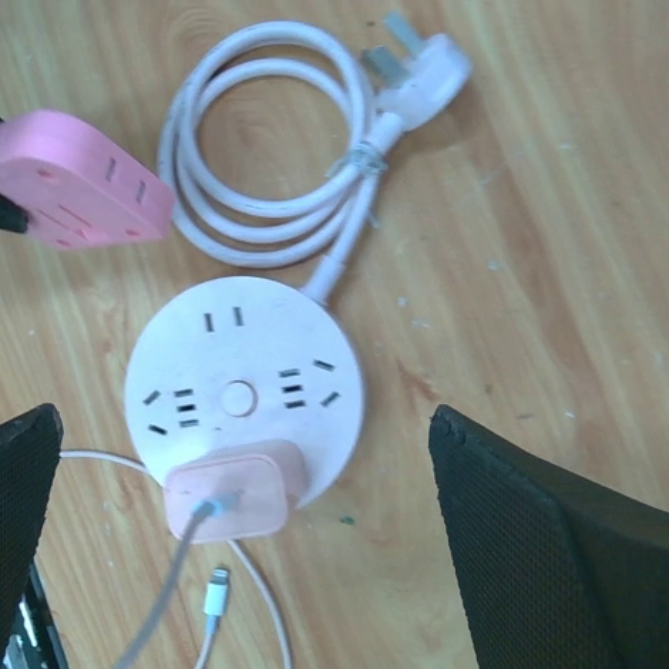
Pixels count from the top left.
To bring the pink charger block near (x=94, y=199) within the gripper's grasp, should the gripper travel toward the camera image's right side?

no

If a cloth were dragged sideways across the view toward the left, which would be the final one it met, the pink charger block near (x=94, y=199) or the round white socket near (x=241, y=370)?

the pink charger block

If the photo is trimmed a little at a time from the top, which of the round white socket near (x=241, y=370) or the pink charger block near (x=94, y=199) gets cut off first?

the pink charger block

